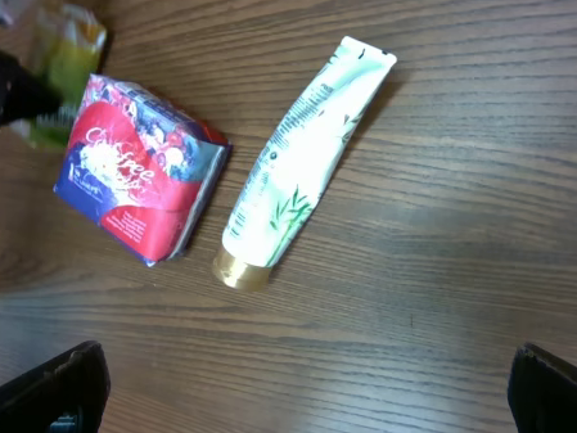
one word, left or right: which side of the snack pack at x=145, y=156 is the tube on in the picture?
right
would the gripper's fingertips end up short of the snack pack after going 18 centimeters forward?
yes
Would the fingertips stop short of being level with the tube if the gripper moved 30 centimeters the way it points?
no
